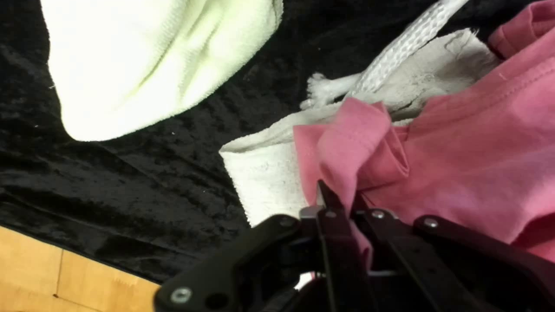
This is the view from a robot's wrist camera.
Question: Tell which is farther away: the surface at [50, 198] or the pink t-shirt @ [472, 152].
Answer: The surface at [50, 198].

Question: Tell which is farther away: the surface at [233, 47] or the surface at [345, 251].
Answer: The surface at [233, 47].

Question: Tell which is farther away: the surface at [40, 56] or the surface at [417, 63].
Answer: The surface at [40, 56].

Question: Tell which is farther away: the surface at [125, 77] or the surface at [155, 125].
Answer: The surface at [155, 125].

Question: In three-dimensional space, how far apart are the pink t-shirt @ [472, 152] and the surface at [125, 77]?
Answer: 20.1 centimetres.

Question: Kindly provide the distance between the surface at [40, 56] and the surface at [417, 63].
Answer: 25.2 centimetres.

